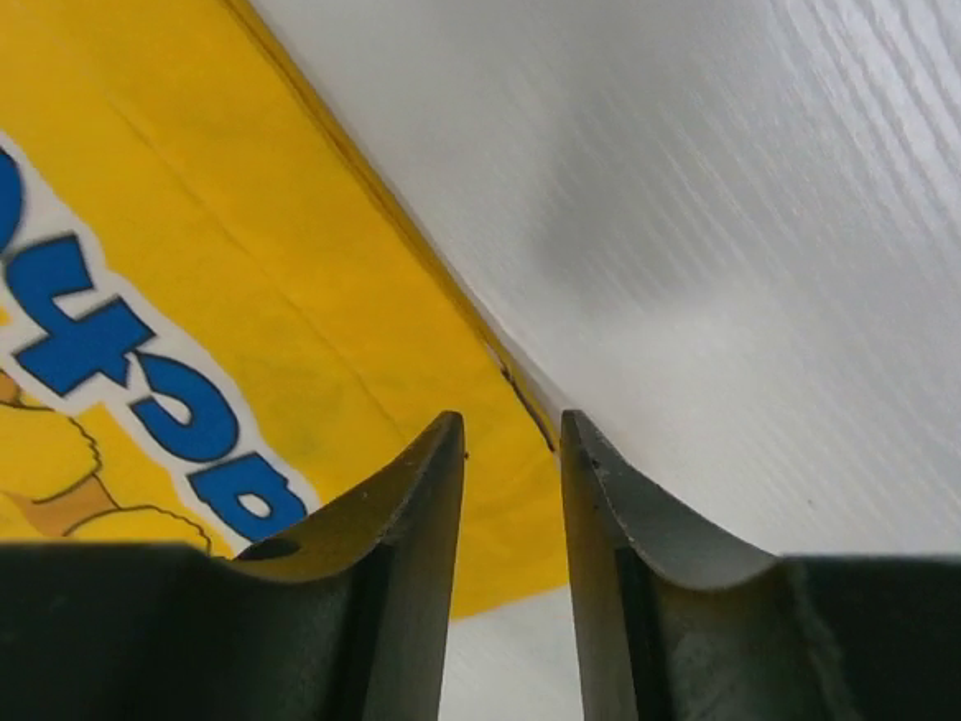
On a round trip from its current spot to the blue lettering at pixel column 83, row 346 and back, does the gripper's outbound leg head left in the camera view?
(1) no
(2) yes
2
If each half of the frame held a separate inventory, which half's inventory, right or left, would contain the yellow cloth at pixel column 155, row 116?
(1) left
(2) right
1
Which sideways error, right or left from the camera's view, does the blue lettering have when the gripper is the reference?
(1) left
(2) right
1
